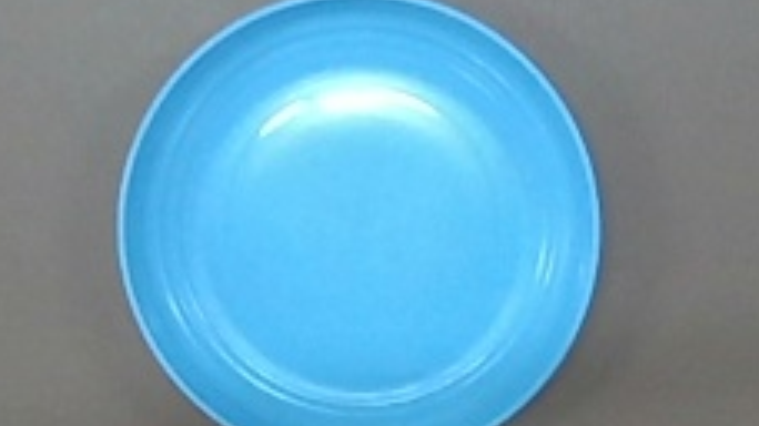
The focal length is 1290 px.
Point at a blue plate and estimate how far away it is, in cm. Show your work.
Position in the image: (361, 227)
Edge pixels: (118, 229), (600, 229)
Size in pixels = 600 − 118 = 482 px
True size ≈ 19.8 cm
Distance = focal length × true size ÷ size in pixels = 1290 × 19.8 ÷ 482 = 53.0 cm
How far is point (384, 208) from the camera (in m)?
0.544
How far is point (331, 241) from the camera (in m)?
0.546
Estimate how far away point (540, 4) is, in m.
0.539
